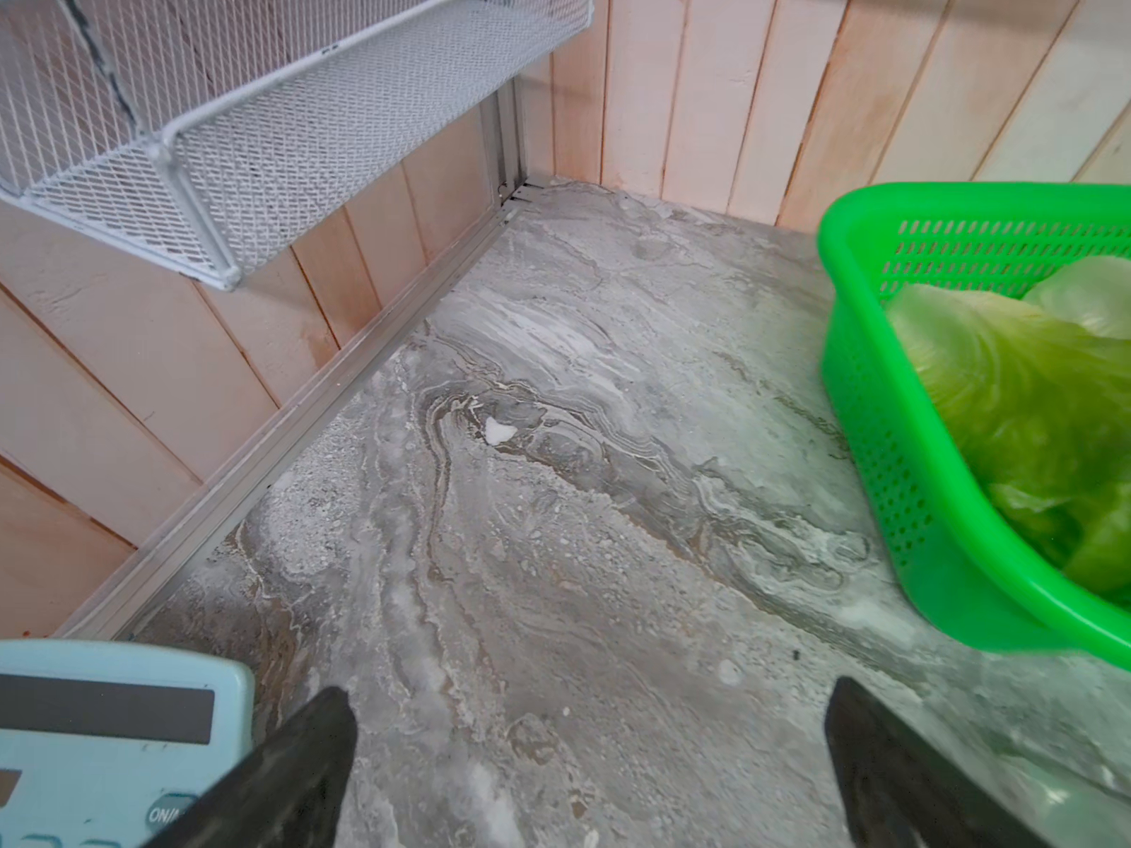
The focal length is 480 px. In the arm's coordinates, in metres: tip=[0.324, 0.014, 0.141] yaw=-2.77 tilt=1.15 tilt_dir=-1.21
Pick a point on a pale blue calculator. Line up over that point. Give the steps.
Pale blue calculator: at (72, 733)
Spot straight below the gripper: (583, 775)
Error right in the image ≈ -0.184 m
Error up in the image ≈ 0.009 m
Image right, in the arm's axes = (cos(yaw), sin(yaw)) = (cos(-2.77), sin(-2.77)) = (-0.932, -0.363)
Image up, in the arm's axes = (-sin(yaw), cos(yaw)) = (0.363, -0.932)
Move = error right × image right + error up × image up = -0.184 × (-0.932, -0.363) + 0.009 × (0.363, -0.932) = (0.175, 0.058) m
Target = tip + move = (0.324, 0.014) + (0.175, 0.058) = (0.499, 0.072) m
Length of the move = √(0.175² + 0.058²) = 0.184 m
Lined up already (within 0.02 m)? 0.184 ≥ 0.02, so no
